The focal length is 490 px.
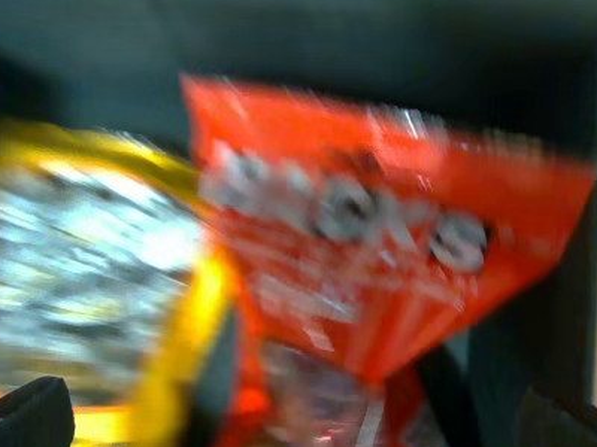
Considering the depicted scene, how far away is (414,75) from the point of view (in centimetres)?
16.8

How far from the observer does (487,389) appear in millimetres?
179

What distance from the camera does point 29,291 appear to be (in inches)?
6.19

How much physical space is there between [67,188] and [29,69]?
1.89 inches

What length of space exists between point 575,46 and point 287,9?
85mm

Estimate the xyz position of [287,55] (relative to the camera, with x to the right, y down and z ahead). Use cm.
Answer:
(-0.4, -5.4, 15.9)

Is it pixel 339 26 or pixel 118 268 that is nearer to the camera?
pixel 339 26

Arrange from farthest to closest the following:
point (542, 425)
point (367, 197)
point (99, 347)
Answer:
point (99, 347), point (367, 197), point (542, 425)

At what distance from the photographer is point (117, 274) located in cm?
16.1

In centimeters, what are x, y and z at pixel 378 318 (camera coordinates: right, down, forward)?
(2.2, 2.7, 13.6)

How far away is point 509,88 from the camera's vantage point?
0.17 metres

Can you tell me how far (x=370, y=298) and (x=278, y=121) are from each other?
0.06 m

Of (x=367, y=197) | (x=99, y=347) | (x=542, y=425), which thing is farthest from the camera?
(x=99, y=347)

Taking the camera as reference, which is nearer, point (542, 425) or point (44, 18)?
point (542, 425)

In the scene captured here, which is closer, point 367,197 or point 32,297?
point 367,197

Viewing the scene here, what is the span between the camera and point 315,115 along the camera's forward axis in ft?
0.42

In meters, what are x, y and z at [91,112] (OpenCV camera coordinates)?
(-0.084, -0.045, 0.196)

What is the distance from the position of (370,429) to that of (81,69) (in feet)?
0.52

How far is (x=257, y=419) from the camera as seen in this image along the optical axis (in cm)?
15.5

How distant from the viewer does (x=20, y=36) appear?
0.498 ft

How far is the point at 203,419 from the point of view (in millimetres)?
184

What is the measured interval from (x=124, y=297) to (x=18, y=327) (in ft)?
0.11
